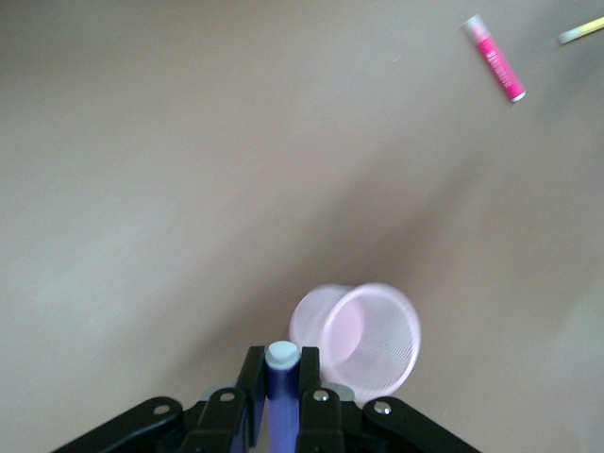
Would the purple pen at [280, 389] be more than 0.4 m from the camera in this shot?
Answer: no
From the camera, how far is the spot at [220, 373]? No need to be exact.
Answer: I'd estimate 0.35 m.
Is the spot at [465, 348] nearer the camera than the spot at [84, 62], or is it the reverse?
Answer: The nearer one is the spot at [84, 62].
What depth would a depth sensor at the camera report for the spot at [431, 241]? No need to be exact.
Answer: The depth is 0.45 m.
